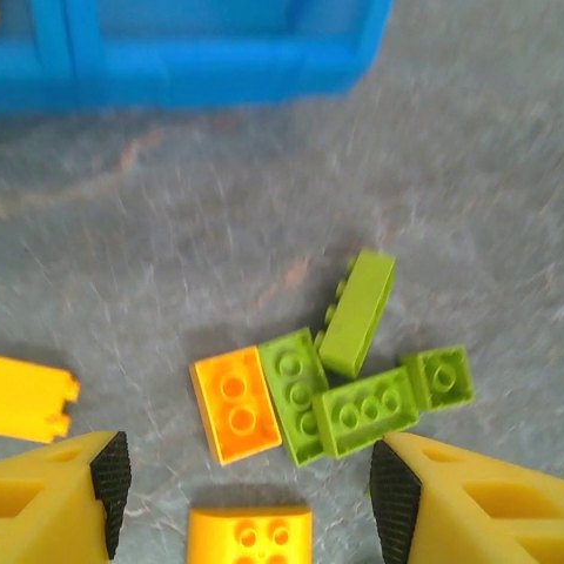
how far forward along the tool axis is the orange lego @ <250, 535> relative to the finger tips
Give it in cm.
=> 7.2 cm
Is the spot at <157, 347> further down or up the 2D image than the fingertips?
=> up
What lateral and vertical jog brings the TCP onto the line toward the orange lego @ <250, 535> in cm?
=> 0.1 cm to the right, 12.7 cm down
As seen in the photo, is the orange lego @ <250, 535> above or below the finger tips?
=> below
